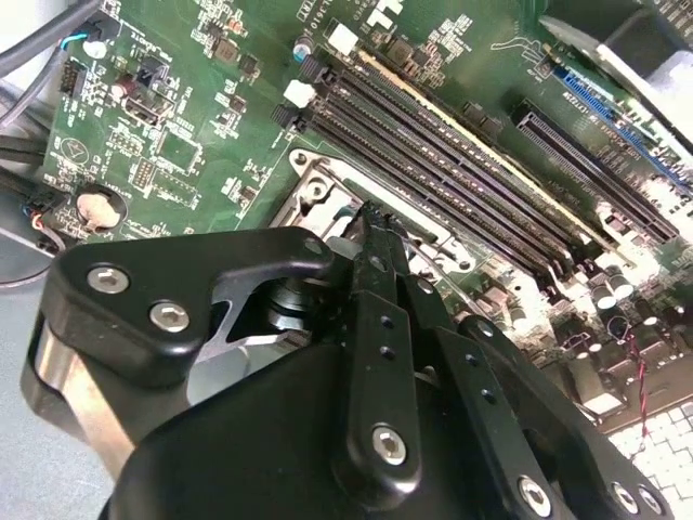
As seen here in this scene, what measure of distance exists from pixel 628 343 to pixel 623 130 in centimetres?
12.4

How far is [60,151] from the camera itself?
7.55 inches

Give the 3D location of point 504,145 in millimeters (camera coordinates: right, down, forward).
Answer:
(64, -45, 172)

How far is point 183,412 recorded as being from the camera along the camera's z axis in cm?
6.2

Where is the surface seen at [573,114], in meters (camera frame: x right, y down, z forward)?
(0.087, -0.055, 0.162)

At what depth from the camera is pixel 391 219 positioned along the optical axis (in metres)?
0.153

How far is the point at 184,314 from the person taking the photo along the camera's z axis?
0.072 meters

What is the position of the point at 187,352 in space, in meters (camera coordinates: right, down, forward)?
(-0.025, 0.015, 0.068)

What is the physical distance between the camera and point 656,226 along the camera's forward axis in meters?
0.178

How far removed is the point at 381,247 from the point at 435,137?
0.062 m

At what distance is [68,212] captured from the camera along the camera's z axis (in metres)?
0.213

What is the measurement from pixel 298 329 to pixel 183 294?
0.130 feet

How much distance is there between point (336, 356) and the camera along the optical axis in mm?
84

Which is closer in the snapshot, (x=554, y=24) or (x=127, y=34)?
(x=554, y=24)

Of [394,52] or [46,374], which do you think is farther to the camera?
[394,52]

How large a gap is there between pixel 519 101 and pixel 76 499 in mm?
228

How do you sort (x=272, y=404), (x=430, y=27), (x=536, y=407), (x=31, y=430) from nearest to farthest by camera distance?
(x=272, y=404) < (x=536, y=407) < (x=430, y=27) < (x=31, y=430)

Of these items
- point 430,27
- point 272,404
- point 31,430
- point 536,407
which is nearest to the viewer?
point 272,404

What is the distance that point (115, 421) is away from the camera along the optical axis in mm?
62

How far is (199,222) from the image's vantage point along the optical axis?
209 mm

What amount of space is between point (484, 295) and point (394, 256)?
3.83 inches

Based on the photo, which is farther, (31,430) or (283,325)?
(31,430)

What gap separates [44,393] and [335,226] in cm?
13.2
